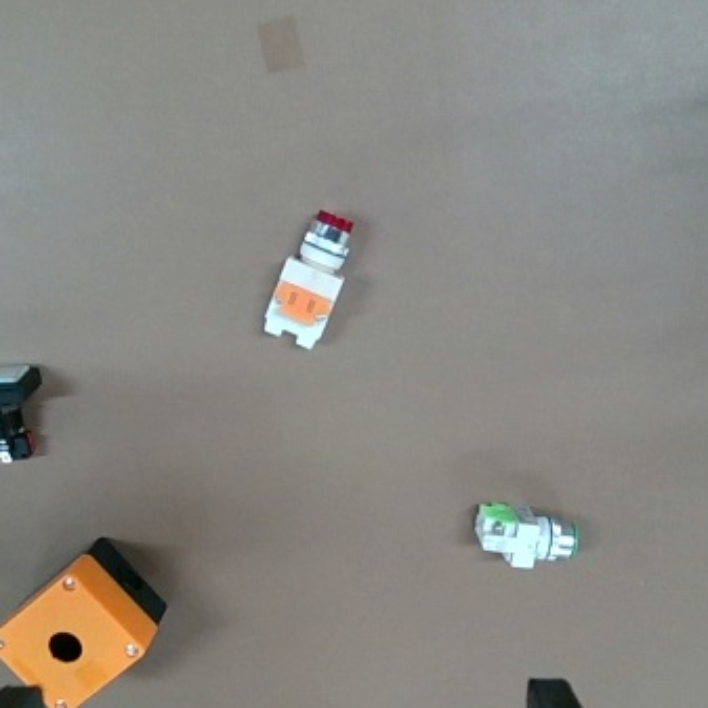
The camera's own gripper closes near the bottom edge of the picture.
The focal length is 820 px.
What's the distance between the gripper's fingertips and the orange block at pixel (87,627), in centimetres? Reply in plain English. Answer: Straight-line range from the fingertips to the orange block at pixel (87,627): 38.4cm.
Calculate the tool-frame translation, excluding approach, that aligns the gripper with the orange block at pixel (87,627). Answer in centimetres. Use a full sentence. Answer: The in-plane displacement from the gripper axis to the orange block at pixel (87,627) amounts to 15.0cm to the left and 11.4cm down.
